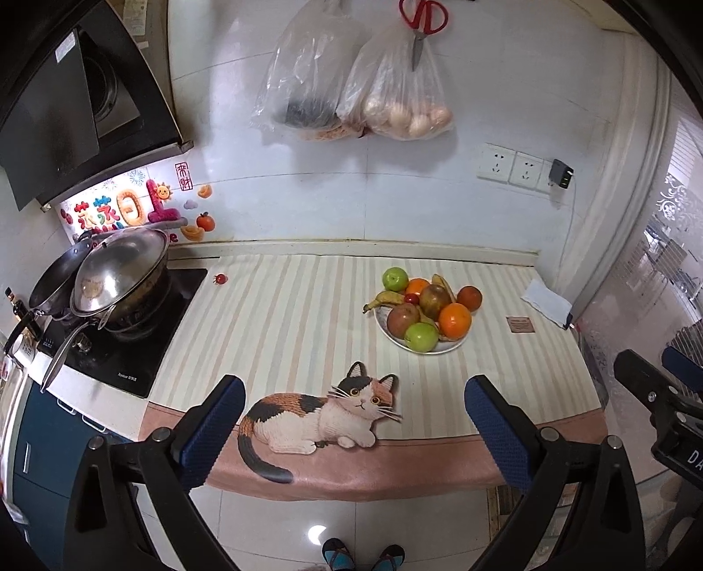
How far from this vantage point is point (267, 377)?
45.6 centimetres

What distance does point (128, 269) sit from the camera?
42.6 cm

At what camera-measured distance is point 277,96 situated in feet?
1.056

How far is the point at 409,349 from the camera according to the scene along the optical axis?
469 mm

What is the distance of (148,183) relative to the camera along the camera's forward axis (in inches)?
21.03

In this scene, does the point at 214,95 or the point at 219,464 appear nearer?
the point at 219,464

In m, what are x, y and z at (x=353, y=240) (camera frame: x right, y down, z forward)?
(0.001, -0.151, 0.683)

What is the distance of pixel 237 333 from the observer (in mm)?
524

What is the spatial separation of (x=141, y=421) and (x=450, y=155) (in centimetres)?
85.0

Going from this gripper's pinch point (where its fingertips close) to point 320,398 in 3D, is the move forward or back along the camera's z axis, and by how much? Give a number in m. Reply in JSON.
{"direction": "forward", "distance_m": 0.301}

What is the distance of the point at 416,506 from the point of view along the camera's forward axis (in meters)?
0.837

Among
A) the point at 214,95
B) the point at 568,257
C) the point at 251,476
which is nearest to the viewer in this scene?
the point at 251,476

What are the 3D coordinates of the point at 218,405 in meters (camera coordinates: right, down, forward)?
(-0.050, 0.039, 0.084)

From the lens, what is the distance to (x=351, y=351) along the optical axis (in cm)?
50.2

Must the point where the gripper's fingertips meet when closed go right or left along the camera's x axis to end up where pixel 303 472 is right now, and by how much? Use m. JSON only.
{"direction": "left", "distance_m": 0.074}

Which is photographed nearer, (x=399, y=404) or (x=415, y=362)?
(x=399, y=404)

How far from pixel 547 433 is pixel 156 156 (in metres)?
0.687

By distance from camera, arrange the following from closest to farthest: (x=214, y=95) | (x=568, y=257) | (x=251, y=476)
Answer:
(x=251, y=476)
(x=214, y=95)
(x=568, y=257)

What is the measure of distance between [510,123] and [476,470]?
0.681 meters

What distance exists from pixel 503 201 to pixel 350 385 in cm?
56.6

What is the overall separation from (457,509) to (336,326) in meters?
0.997

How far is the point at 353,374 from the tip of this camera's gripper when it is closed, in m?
0.352

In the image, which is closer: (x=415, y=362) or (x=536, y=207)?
(x=415, y=362)

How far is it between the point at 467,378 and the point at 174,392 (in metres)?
0.565

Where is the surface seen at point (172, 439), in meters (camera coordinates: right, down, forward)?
(-0.057, 0.045, 0.062)

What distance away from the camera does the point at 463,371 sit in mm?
465

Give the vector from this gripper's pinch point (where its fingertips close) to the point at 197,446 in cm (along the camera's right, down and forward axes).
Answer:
(-5.0, 1.3, -6.5)
